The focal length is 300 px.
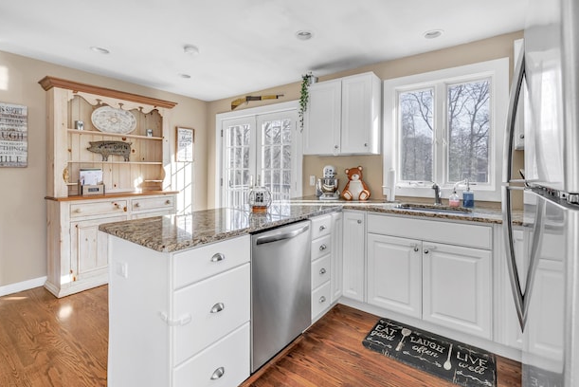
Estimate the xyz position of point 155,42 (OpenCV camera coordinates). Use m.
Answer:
(-1.23, -1.39, 2.77)

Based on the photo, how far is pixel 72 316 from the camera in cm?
263

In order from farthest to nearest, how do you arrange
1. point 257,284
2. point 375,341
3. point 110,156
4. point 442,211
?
1. point 110,156
2. point 442,211
3. point 375,341
4. point 257,284

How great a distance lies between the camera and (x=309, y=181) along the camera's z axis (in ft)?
12.6

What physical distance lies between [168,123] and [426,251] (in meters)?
3.60

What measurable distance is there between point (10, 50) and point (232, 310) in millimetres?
3472

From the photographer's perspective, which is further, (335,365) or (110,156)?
(110,156)

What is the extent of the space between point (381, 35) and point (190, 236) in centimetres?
233

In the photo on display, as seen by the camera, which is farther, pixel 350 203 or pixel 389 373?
pixel 350 203

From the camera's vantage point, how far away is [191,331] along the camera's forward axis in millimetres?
1431

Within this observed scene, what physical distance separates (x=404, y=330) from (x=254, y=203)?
1.58 meters

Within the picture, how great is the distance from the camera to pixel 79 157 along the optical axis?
140 inches

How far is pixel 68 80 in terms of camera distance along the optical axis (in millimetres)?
3356

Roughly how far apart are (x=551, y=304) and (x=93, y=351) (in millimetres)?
2594

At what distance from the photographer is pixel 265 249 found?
185 cm

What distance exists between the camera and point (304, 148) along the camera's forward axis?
3.42m

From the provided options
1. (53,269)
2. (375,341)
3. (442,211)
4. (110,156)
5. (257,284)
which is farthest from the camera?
(110,156)

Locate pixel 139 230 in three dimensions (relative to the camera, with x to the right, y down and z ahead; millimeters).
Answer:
(-785, 197, 1579)

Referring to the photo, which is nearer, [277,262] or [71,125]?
[277,262]

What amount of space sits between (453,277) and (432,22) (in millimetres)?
1977

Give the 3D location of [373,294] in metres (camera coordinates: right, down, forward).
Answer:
(0.73, 0.87, 2.59)

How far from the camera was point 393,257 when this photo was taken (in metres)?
2.47

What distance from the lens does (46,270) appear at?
3361mm
